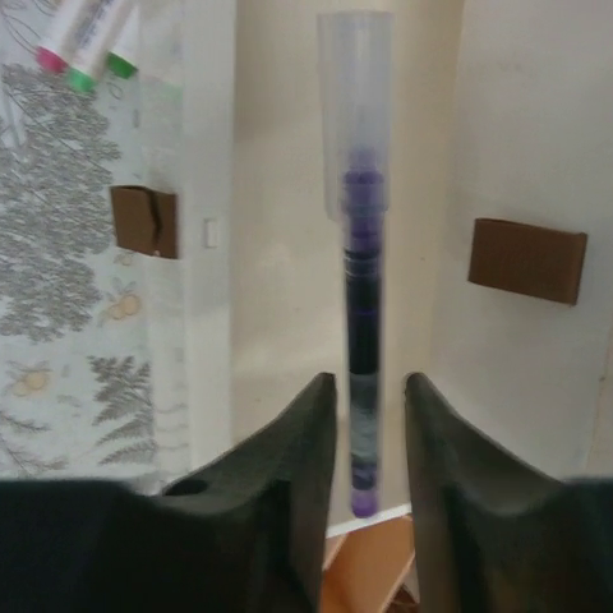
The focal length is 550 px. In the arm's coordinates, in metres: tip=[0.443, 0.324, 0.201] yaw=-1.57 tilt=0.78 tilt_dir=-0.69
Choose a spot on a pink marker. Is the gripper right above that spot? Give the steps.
Pink marker: pixel (56, 50)
Going straight down, the gripper lands at: (186, 258)
Offset right in the image ≈ -0.049 m
Offset up in the image ≈ 0.102 m
Image right, in the arm's axes = (cos(yaw), sin(yaw)) = (cos(-1.57), sin(-1.57)) = (0.001, -1.000)
Image up, in the arm's axes = (-sin(yaw), cos(yaw)) = (1.000, 0.001)
Move = offset right × image right + offset up × image up = -0.049 × (0.001, -1.000) + 0.102 × (1.000, 0.001) = (0.102, 0.049) m
Goal = tip + move = (0.443, 0.324) + (0.102, 0.049) = (0.545, 0.373) m
Distance to move = √(0.102² + 0.049²) = 0.113 m
Lined up (within 0.02 m)? 0.113 ≥ 0.02, so no
